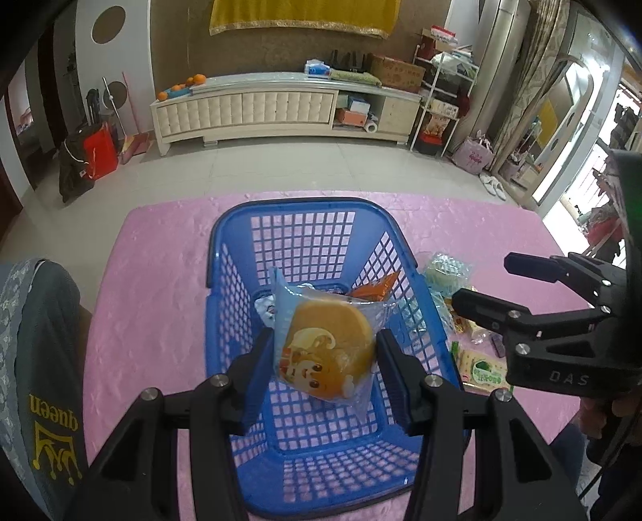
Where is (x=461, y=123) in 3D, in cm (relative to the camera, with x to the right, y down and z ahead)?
(95.2, -102.0, 131.2)

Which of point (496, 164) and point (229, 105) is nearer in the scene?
point (229, 105)

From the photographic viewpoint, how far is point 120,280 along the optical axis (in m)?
0.253

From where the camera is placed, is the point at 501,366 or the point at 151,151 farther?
the point at 151,151

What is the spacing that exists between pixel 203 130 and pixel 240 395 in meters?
1.507

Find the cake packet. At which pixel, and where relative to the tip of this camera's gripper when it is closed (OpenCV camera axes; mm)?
(327, 353), offset (1, -3, -41)

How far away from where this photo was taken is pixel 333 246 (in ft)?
0.839

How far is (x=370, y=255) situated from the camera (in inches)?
9.62

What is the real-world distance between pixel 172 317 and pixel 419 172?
1471mm

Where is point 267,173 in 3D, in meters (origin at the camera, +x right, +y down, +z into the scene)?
(-0.282, -0.464, 1.114)

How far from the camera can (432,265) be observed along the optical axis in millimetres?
323

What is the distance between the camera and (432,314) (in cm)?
16.9

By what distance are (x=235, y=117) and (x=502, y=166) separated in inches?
80.42

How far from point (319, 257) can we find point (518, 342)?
208mm

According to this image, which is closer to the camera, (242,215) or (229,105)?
(242,215)

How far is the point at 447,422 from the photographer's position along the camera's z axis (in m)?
0.050

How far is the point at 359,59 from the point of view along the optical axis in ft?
3.809

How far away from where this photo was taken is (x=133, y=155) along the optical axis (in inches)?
45.36
